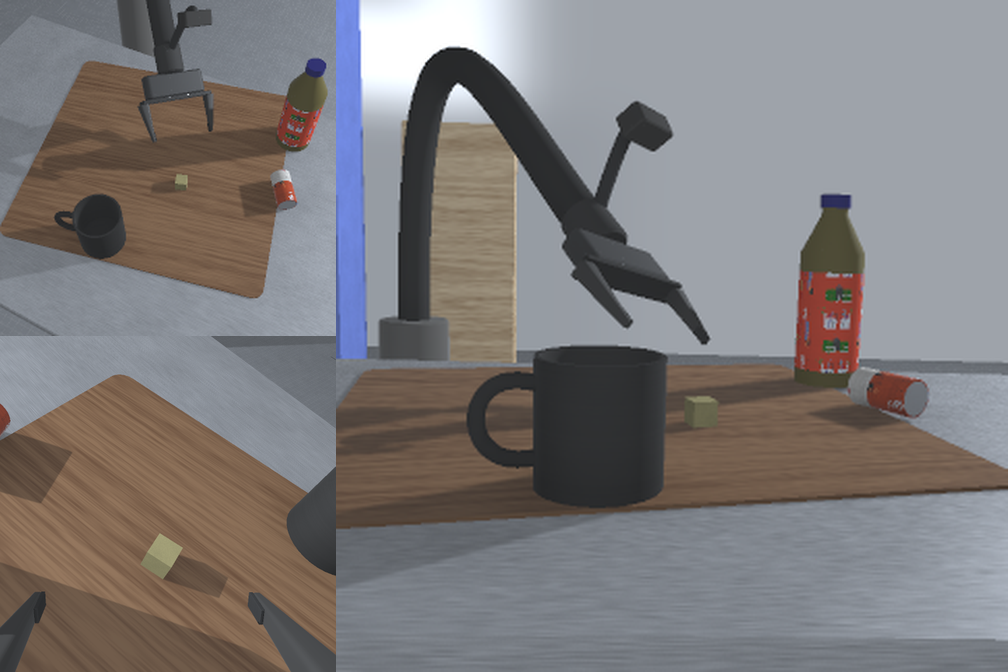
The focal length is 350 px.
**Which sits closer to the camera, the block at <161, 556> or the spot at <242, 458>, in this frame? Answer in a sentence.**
Between the block at <161, 556> and the spot at <242, 458>, the one more in the foreground is the block at <161, 556>.

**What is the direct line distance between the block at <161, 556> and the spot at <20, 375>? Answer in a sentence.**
The distance from the block at <161, 556> to the spot at <20, 375> is 24.6 cm.

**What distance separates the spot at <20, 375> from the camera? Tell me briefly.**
The depth of the spot at <20, 375> is 34.7 cm.

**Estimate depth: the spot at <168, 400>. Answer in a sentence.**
From the lens, the spot at <168, 400> is about 39.4 cm away.

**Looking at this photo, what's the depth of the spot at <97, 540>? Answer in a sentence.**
The image puts the spot at <97, 540> at a depth of 26.0 cm.

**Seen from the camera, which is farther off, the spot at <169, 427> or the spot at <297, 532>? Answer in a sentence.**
Measured from the camera, the farther of the spot at <169, 427> and the spot at <297, 532> is the spot at <169, 427>.

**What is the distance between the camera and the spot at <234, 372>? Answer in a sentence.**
The range from the camera to the spot at <234, 372> is 47.0 cm.

